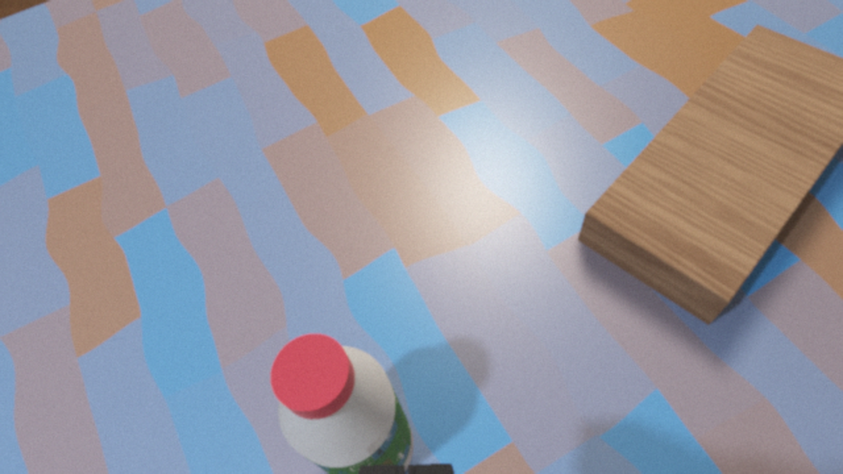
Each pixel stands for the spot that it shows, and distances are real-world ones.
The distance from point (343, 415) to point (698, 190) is 27.1 cm.
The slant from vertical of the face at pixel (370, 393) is 24 degrees.
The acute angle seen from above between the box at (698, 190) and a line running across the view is 47 degrees.
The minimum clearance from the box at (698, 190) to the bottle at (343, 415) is 16.7 cm.
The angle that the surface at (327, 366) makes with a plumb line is 90 degrees.
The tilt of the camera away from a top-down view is 32 degrees.
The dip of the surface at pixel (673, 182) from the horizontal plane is 0 degrees.
